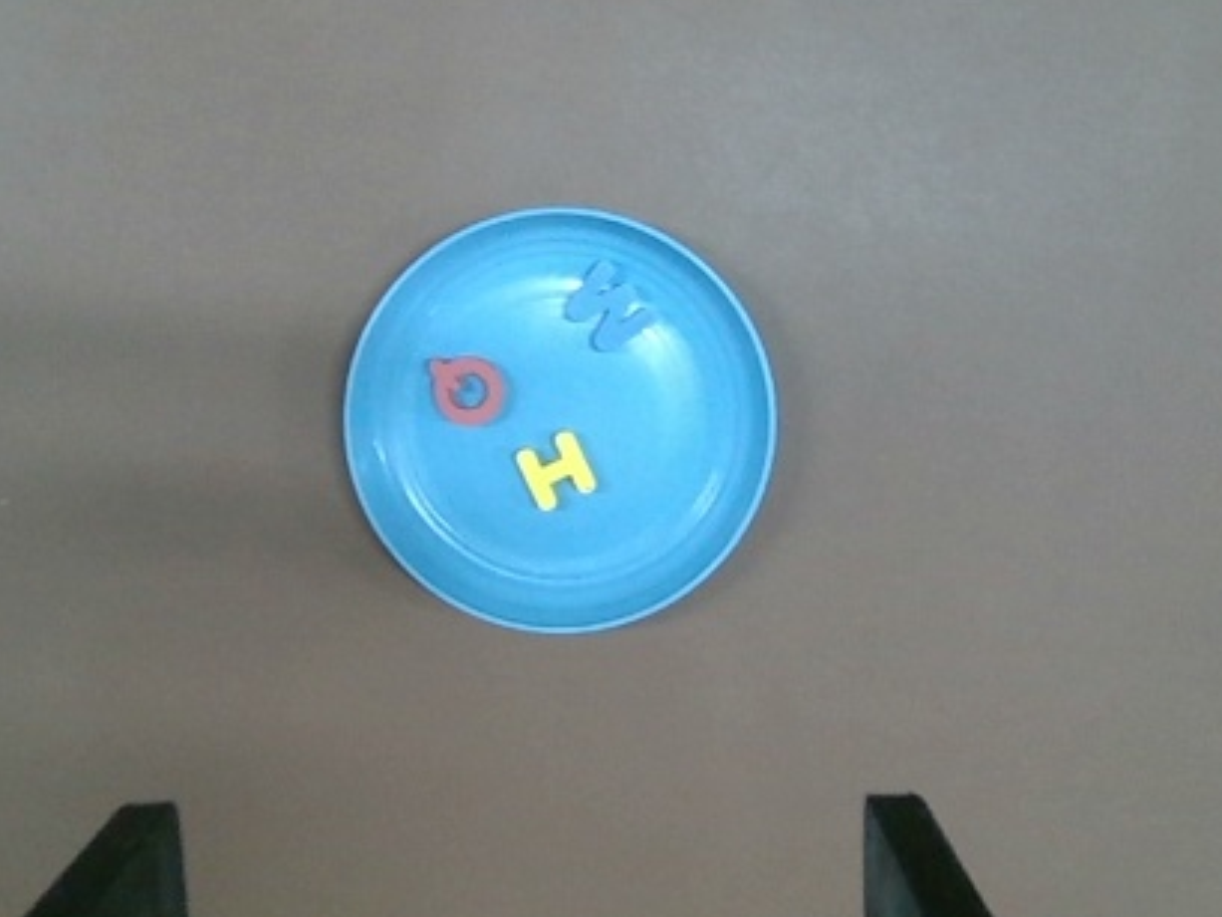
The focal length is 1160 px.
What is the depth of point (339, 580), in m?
0.565
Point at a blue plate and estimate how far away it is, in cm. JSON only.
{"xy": [560, 395], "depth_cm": 54.8}
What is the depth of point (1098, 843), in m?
0.585
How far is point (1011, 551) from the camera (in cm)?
56.4
